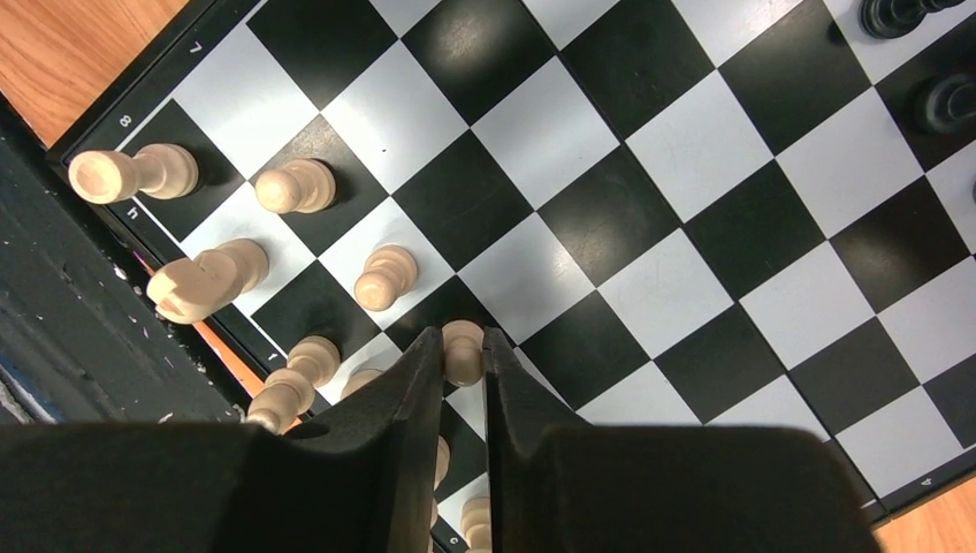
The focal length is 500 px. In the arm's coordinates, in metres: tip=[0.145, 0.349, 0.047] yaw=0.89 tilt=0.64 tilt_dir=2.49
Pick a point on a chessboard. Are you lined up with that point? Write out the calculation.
Chessboard: at (665, 190)
Spot straight below the gripper: (463, 338)
Error right in the image ≈ 0.060 m
Error up in the image ≈ 0.043 m
Image right, in the arm's axes = (cos(yaw), sin(yaw)) = (cos(0.89), sin(0.89)) = (0.629, 0.777)
Image up, in the arm's axes = (-sin(yaw), cos(yaw)) = (-0.777, 0.629)
Move = error right * image right + error up * image up = 0.060 * (0.629, 0.777) + 0.043 * (-0.777, 0.629) = (0.004, 0.074) m
Target = tip + move = (0.145, 0.349) + (0.004, 0.074) = (0.149, 0.423) m
Distance to move = sqrt(0.004^2 + 0.074^2) = 0.074 m
Lined up (within 0.02 m)? 0.074 >= 0.02, so no
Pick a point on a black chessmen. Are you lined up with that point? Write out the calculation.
Black chessmen: at (946, 98)
Spot straight below the gripper: (463, 338)
Error right in the image ≈ 0.131 m
Error up in the image ≈ 0.069 m
Image right, in the arm's axes = (cos(yaw), sin(yaw)) = (cos(0.89), sin(0.89)) = (0.629, 0.777)
Image up, in the arm's axes = (-sin(yaw), cos(yaw)) = (-0.777, 0.629)
Move = error right * image right + error up * image up = 0.131 * (0.629, 0.777) + 0.069 * (-0.777, 0.629) = (0.029, 0.145) m
Target = tip + move = (0.145, 0.349) + (0.029, 0.145) = (0.174, 0.494) m
Distance to move = sqrt(0.029^2 + 0.145^2) = 0.148 m
Lined up (within 0.02 m)? 0.148 >= 0.02, so no
